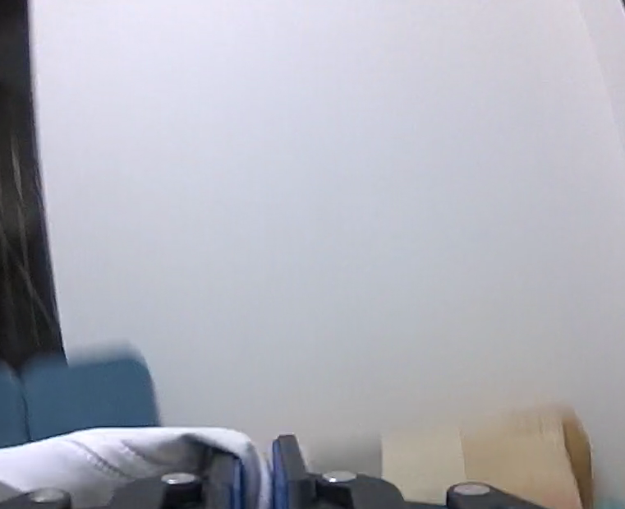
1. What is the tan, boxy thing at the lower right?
It looks like a cardboard box.
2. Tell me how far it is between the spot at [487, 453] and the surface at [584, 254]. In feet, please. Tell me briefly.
Estimated: 1.9 feet.
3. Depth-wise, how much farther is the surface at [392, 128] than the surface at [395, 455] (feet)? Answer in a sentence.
The surface at [392, 128] is 0.9 feet farther back.
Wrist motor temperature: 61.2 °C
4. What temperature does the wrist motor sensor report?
61.2 °C
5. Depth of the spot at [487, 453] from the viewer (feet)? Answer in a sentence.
It's 4.0 feet away.
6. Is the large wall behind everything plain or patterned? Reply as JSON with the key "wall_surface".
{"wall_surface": "plain"}
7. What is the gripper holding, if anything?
A piece of white fabric
